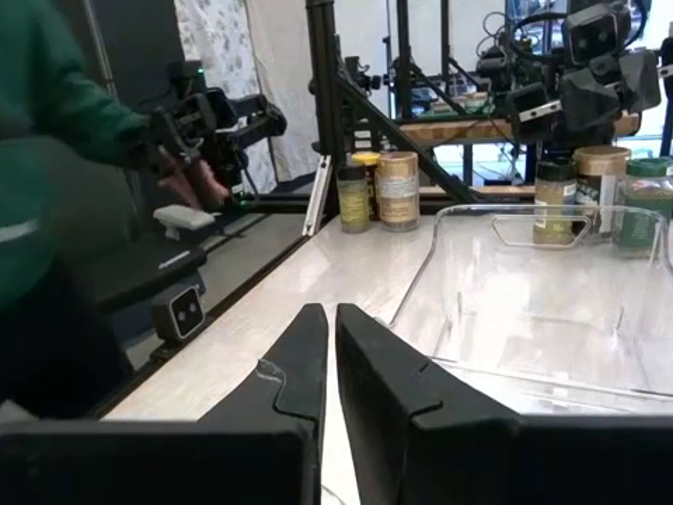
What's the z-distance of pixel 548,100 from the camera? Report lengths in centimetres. 53.3 centimetres
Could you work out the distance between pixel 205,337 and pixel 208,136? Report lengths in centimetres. 23.5 centimetres
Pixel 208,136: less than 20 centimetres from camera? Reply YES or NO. NO
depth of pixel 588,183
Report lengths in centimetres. 59.0 centimetres
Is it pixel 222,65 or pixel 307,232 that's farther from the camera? pixel 222,65
